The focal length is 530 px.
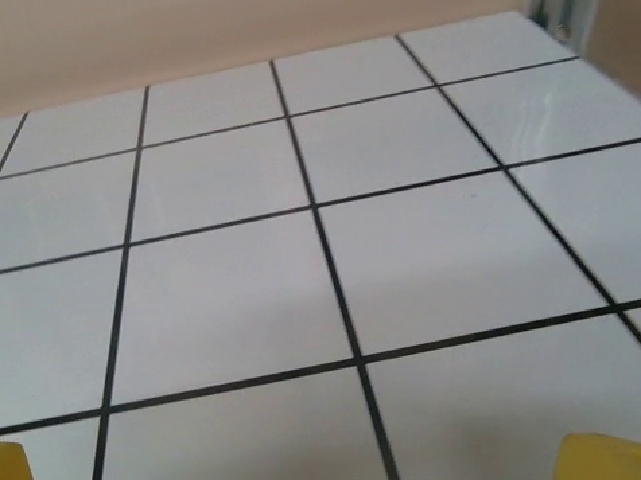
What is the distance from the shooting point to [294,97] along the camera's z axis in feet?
1.23

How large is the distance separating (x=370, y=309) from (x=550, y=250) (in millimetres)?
83

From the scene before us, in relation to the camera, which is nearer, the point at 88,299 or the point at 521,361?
the point at 521,361

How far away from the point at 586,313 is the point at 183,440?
0.16m

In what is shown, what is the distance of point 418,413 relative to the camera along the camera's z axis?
0.18 metres

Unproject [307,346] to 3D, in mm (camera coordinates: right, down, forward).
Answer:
(-5, 42, 211)

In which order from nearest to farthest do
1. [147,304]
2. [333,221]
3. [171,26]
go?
[147,304]
[333,221]
[171,26]

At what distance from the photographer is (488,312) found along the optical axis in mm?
215

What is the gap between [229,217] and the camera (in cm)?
28.0

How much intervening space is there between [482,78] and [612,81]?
7.4cm

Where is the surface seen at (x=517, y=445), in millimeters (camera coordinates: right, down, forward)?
(63, 67, 173)

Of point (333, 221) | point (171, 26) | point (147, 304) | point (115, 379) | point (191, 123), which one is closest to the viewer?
point (115, 379)

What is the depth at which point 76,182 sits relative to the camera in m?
0.33

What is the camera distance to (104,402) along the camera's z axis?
200 millimetres

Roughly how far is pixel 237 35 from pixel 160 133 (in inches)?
4.95

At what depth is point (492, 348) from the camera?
0.20m

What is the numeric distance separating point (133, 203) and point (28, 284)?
73 millimetres

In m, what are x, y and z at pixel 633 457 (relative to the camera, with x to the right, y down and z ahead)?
(0.046, 0.032, 0.079)

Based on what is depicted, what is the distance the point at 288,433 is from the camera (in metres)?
0.18

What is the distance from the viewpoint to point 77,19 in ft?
1.33

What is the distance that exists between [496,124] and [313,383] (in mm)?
200

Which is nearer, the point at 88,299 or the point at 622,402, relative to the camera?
the point at 622,402
